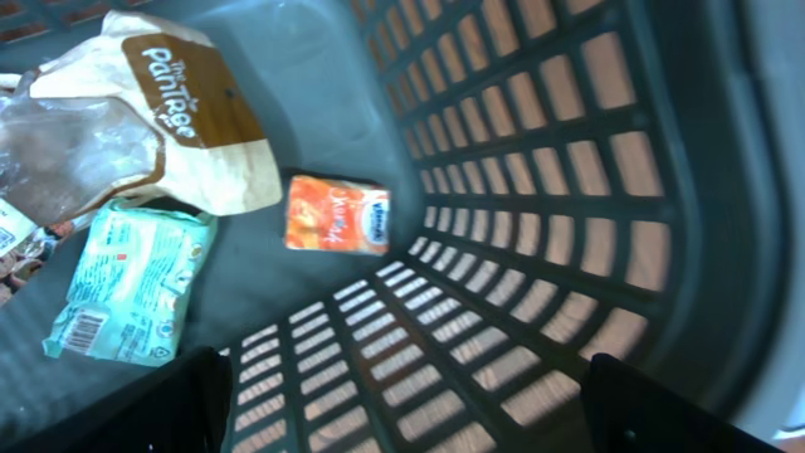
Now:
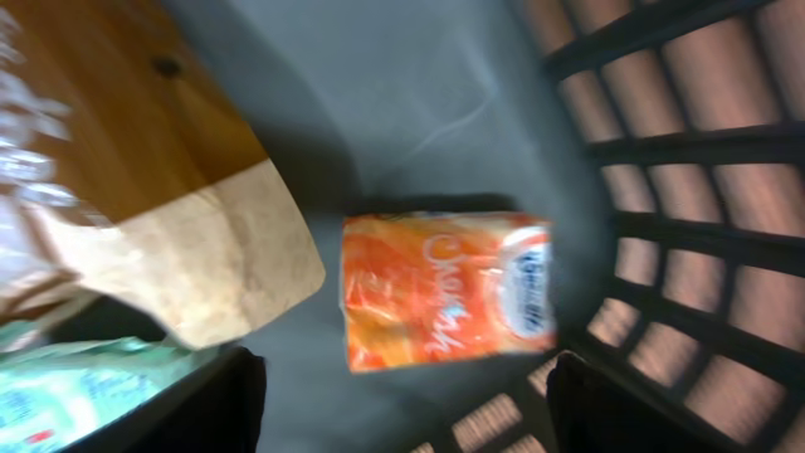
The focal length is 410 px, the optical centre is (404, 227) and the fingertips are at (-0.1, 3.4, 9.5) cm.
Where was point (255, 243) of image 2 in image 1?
[255, 171]
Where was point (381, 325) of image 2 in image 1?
[304, 226]
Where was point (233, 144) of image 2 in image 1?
[252, 129]
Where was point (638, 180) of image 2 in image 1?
[431, 176]
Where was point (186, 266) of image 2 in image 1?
[228, 173]
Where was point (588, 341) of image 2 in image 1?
[407, 255]
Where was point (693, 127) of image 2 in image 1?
[455, 148]
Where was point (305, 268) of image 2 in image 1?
[273, 190]
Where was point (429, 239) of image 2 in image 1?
[332, 188]
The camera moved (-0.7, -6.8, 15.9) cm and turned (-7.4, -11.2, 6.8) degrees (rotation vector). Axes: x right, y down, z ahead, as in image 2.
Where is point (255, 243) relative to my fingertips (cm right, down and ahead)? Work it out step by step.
Match in image 1: (255, 171)
Lens distortion: small
Corrected for the turn = (255, 171) rotated by (7.4, 11.2, -6.8) degrees = (330, 133)
Parallax in y = 133 - 243 = -110 px
Pixels from centre = 133 - 227 = -94 px
Depth = (focal length * move down - pixels from centre * move ahead) / parallax = (410 * (-6.8) - (-94) * 15.9) / (-110) = (-2788 - (-1494.6)) / (-110) = -1293.4 / (-110) = 11.8 cm
Right of the camera = (x - centre x) * depth / focal length = (255 - 404) * 11.8 / 410 = -4.3 cm
Down from the camera = (y - centre y) * depth / focal length = (243 - 227) * 11.8 / 410 = 0.5 cm
Offset = (right, down, depth) - fingertips = (-4.3, 0.5, 11.8) - (-0.1, 3.4, 9.5) = (-4.2, -2.9, 2.3) cm
Would closing now pinch that exact spot? no
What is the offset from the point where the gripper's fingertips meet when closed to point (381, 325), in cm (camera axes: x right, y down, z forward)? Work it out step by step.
Match in image 1: (304, 226)
Lens distortion: small
Corrected for the turn = (304, 226) rotated by (7.4, 11.2, -6.8) degrees = (383, 180)
Parallax in y = 180 - 325 = -145 px
Pixels from centre = 180 - 227 = -47 px
Depth = (focal length * move down - pixels from centre * move ahead) / parallax = (410 * (-6.8) - (-47) * 15.9) / (-145) = (-2788 - (-747.3)) / (-145) = -2040.7 / (-145) = 14.1 cm
Right of the camera = (x - centre x) * depth / focal length = (381 - 404) * 14.1 / 410 = -0.8 cm
Down from the camera = (y - centre y) * depth / focal length = (325 - 227) * 14.1 / 410 = 3.4 cm
Offset = (right, down, depth) - fingertips = (-0.8, 3.4, 14.1) - (-0.1, 3.4, 9.5) = (-0.7, 0.0, 4.6) cm
Would closing now pinch that exact spot? no
